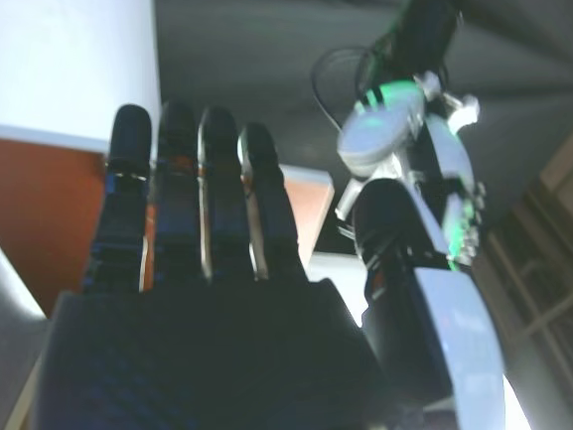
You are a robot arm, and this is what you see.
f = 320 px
Which object lies further away from the lens, the point at (397, 118) or the point at (501, 44)?
Answer:
The point at (501, 44)
Find the distance between the point at (536, 89) and the camera. Answer in cm.
Answer:
About 68.1 centimeters
Camera-to-point at (548, 121) range (cm)?
Answer:
About 73.0 centimeters
I'm checking: the point at (165, 64) further than 100 centimeters from the camera?
Answer:
No
How far is the point at (556, 401) from where the picture was taken (cm)?
Answer:
About 143.1 centimeters
Using depth, how far is the point at (548, 121) from the point at (536, 89) (cm)?
Answer:
About 10.3 centimeters
Compute the depth of the point at (541, 390) in camera coordinates. Answer in cm.
Answer:
About 150.9 centimeters
